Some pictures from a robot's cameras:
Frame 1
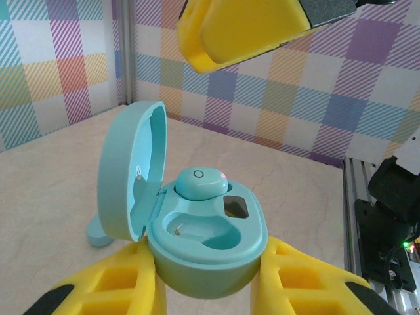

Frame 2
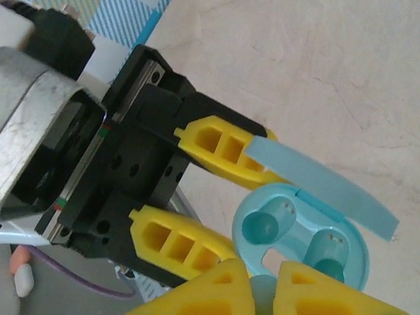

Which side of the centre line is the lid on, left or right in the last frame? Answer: right
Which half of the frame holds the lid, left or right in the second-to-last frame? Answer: left
